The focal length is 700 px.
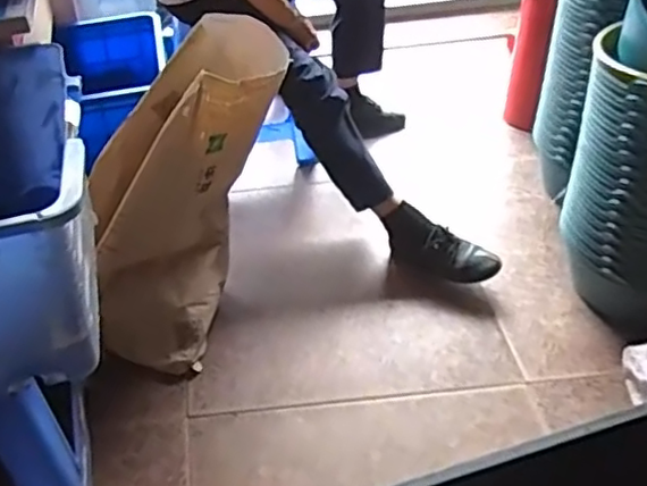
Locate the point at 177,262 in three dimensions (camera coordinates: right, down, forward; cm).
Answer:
(-29.2, 3.8, 138.0)

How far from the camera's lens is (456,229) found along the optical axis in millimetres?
1677

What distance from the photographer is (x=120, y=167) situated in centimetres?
129.2

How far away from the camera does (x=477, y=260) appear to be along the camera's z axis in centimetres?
148.4

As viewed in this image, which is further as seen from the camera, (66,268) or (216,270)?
(216,270)

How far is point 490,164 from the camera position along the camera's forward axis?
1.897m

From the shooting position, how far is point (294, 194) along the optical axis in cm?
174.8

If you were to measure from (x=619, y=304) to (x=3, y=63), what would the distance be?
3.698 feet

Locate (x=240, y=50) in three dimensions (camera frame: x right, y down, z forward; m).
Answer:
(-0.162, -0.375, 1.321)

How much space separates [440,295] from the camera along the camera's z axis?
1526 millimetres

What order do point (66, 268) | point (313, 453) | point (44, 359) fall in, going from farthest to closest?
1. point (313, 453)
2. point (44, 359)
3. point (66, 268)

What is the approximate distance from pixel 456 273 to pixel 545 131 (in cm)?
38.6

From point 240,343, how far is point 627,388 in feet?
2.274

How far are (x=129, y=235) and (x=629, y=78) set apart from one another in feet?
2.782

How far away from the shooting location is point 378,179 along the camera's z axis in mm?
1506

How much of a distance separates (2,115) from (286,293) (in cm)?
76.8

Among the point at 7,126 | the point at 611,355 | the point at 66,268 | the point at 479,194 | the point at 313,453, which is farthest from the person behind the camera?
the point at 479,194

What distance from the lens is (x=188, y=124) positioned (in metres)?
1.125

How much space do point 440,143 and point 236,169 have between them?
79.7cm

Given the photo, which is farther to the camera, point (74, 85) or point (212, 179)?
point (212, 179)

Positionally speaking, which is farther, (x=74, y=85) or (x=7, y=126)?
(x=7, y=126)

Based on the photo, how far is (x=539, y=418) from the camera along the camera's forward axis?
1.327 meters

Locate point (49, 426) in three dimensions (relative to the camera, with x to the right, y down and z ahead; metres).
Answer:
(-0.369, 0.244, 0.932)
